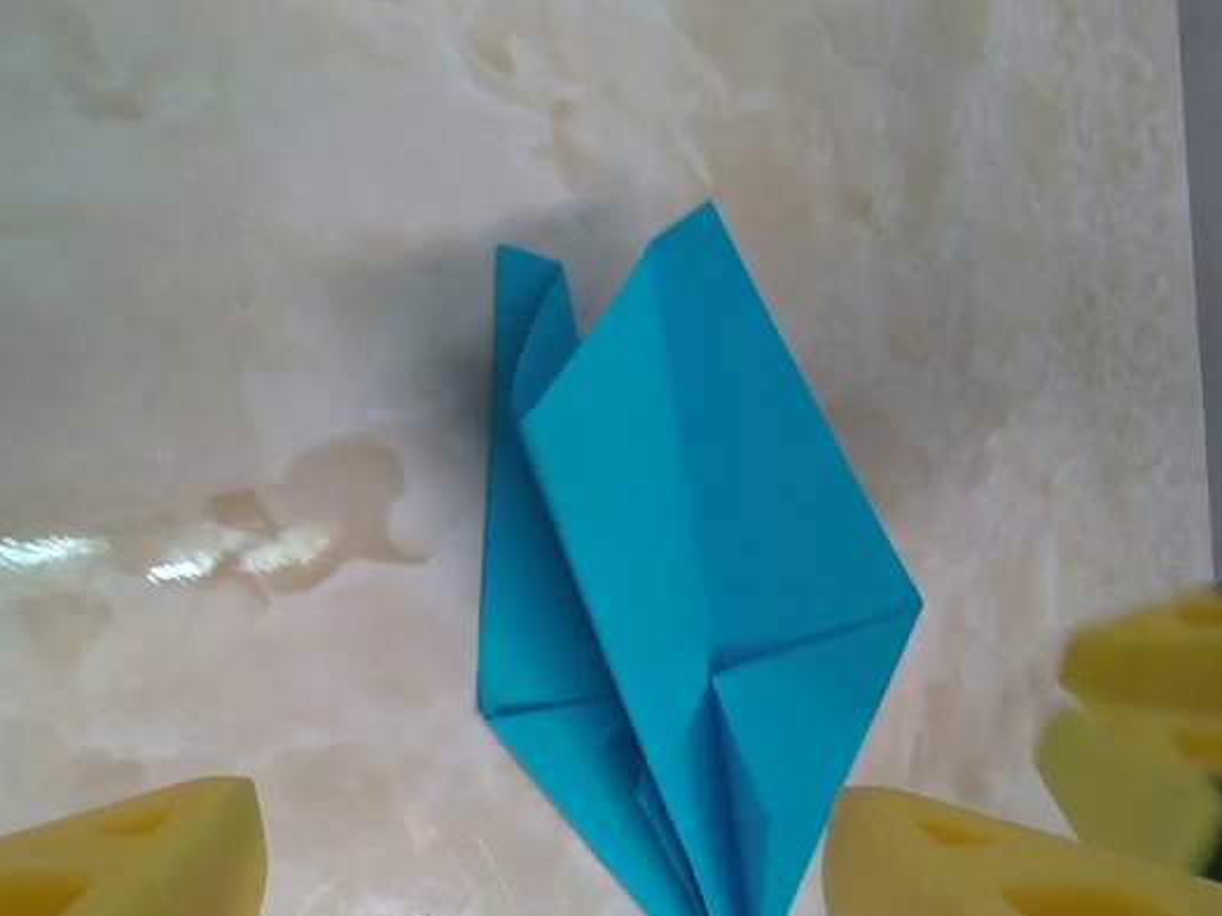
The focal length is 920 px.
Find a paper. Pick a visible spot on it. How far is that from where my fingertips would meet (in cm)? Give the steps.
Where the fingertips would meet: pixel (546, 827), depth: about 9.4 cm
Paper: pixel (683, 601), depth: about 18.9 cm
Ahead = object depth - fingertip depth = 18.9 - 9.4 = 9.5 cm
Right of the fingertips: about 2.9 cm
Down from the fingertips: about -1.2 cm
Distance = sqrt(ahead^2 + right^2 + down^2) = sqrt(9.5^2 + 2.9^2 + (-1.2)^2) = 10.0 cm
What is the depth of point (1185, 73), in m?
0.612
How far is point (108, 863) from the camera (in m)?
0.072
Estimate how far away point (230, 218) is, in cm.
16.2
